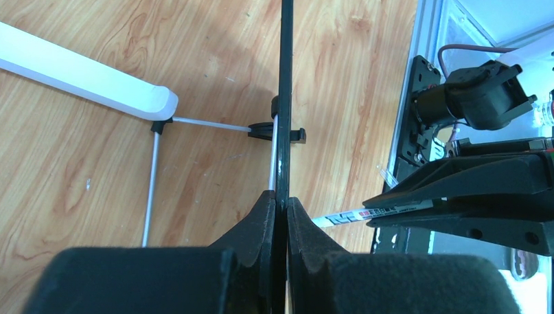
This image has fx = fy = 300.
Pixel (91, 144) has a depth from the camera of 27 cm.
The distance from the camera to pixel (483, 309) comes out to 3 cm.
The estimated depth of pixel (36, 271) from the camera is 23 cm.
A string stretched from pixel (364, 211) to pixel (36, 271) would measure 27 cm.
Comparing pixel (364, 211) and pixel (244, 122), the more distant object is pixel (244, 122).
For pixel (503, 164) versus pixel (28, 281), the deeper object is pixel (28, 281).
